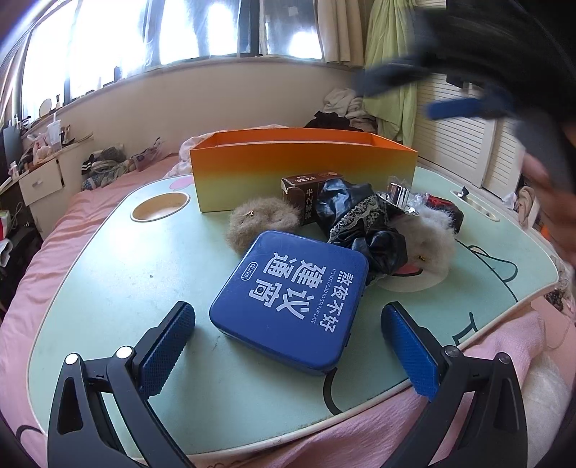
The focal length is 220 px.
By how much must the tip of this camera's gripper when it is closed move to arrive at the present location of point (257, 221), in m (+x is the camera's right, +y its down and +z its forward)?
(-0.019, -0.048, 0.015)

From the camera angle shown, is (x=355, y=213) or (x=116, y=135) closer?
(x=355, y=213)

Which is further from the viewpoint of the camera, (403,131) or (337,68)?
(337,68)

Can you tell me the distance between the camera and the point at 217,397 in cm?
7.8

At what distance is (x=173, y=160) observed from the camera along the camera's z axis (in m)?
1.07

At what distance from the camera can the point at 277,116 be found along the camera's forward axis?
1.23 metres

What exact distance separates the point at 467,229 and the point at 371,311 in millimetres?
190

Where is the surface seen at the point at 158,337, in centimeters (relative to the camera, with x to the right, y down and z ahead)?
(-5.2, 3.9, 7.3)

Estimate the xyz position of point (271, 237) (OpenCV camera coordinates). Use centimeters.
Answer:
(-0.8, -0.2, 12.1)

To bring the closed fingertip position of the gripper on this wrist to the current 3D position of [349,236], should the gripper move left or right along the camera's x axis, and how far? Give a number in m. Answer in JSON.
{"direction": "right", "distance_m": 0.039}

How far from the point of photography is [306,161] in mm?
202

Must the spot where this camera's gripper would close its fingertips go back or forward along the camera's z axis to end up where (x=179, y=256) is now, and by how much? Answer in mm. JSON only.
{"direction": "forward", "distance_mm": 31}

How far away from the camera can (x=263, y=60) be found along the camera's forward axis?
3.286 feet

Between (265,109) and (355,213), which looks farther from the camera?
(265,109)

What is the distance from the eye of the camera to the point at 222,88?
1038 millimetres

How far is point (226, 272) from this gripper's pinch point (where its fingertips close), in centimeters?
4.7

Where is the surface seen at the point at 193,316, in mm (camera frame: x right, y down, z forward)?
(-51, 41, 109)

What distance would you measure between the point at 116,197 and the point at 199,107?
28.00 inches

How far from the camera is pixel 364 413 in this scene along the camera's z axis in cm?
7.1

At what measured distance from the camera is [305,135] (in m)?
0.30

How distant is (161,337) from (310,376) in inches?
2.67

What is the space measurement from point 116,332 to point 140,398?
8.4 cm

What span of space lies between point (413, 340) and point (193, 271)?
141mm

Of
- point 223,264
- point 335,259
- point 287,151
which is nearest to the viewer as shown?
point 335,259

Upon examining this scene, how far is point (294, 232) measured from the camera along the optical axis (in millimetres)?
151

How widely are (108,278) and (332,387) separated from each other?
178 millimetres

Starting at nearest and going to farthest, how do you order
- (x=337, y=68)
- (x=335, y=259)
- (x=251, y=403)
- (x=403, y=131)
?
(x=251, y=403), (x=335, y=259), (x=403, y=131), (x=337, y=68)
